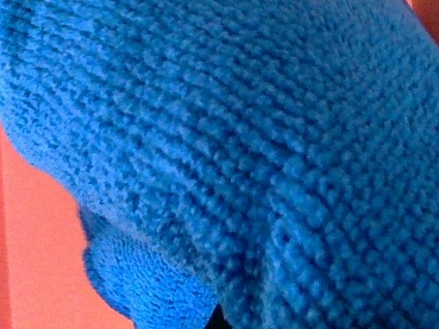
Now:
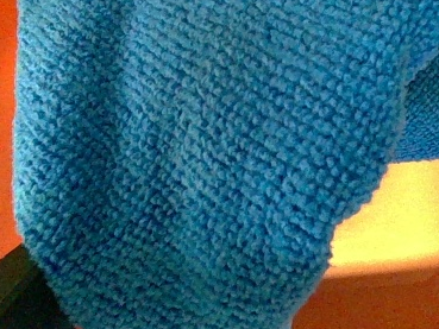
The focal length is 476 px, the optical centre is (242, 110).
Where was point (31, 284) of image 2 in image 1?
on the gripper
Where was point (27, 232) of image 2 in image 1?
moved
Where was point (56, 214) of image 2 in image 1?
moved
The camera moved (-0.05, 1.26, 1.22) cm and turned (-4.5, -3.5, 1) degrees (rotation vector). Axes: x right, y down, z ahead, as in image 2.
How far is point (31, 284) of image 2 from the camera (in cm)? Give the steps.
In image 1: it moves with the camera, so can't triangulate
Depth ≈ 7.4 cm
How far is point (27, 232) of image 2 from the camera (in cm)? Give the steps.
In image 1: it moved, so can't triangulate
Depth ≈ 7.5 cm
